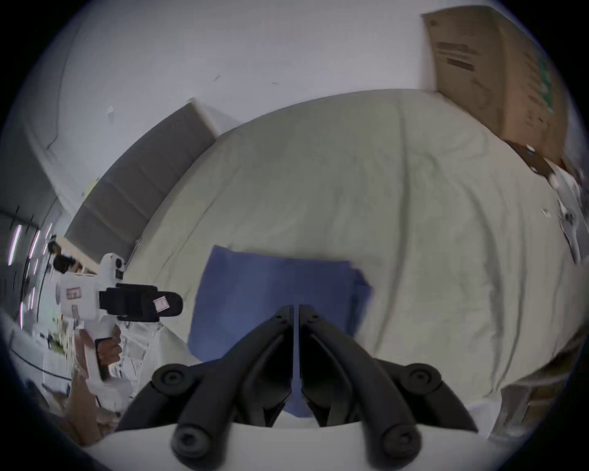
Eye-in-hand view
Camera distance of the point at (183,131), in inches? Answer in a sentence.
In this image, the depth of the point at (183,131) is roughly 32.4 inches.
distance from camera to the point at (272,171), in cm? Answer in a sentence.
In camera coordinates, the point at (272,171) has a depth of 42.9 centimetres.
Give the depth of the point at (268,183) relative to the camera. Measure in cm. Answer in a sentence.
Seen from the camera, the point at (268,183) lies at a depth of 40.2 centimetres.
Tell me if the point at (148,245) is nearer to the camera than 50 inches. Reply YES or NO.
YES
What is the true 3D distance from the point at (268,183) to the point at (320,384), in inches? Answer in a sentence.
Measured in 3D, the distance from the point at (268,183) to the point at (320,384) is 15.7 inches.
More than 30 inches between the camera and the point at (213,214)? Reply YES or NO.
NO
